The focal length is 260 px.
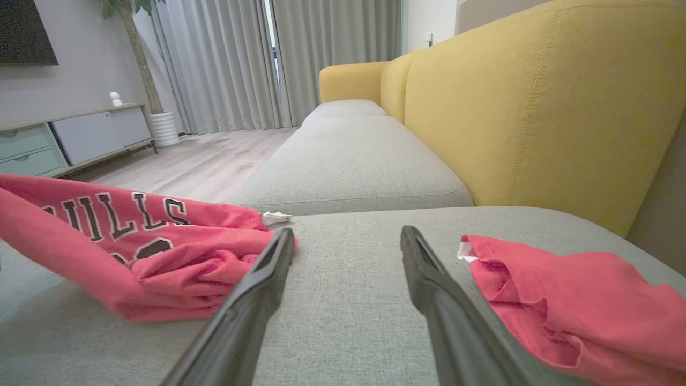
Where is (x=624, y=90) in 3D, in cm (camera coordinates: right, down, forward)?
(45.7, -20.2, 40.5)

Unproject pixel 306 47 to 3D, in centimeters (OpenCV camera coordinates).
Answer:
(-43.3, -197.2, 308.7)

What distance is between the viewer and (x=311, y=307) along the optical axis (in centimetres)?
23.5

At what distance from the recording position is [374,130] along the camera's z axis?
103.0 cm

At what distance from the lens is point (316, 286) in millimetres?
260

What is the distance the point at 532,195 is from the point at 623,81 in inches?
8.82

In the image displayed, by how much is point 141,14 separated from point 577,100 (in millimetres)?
4102

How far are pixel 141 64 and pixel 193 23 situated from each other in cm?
86.4

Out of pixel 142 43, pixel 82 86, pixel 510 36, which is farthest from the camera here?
pixel 142 43

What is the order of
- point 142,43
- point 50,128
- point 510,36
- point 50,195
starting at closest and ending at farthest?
point 50,195
point 510,36
point 50,128
point 142,43

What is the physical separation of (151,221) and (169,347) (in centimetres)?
16.4

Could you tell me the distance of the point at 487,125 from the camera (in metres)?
0.553

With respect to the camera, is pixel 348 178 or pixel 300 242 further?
pixel 348 178

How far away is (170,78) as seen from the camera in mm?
3218

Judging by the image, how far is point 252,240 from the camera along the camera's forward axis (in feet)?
0.846

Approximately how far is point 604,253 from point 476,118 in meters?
0.441

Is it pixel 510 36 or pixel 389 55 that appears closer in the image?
pixel 510 36

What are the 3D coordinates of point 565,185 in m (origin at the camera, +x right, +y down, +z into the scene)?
(0.415, -0.054, 0.483)

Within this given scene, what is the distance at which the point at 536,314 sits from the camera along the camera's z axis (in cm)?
17.0

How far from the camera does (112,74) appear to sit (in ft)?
8.138

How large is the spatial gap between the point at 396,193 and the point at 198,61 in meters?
3.684

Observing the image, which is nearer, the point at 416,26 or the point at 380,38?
the point at 416,26

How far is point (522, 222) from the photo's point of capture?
0.382 m
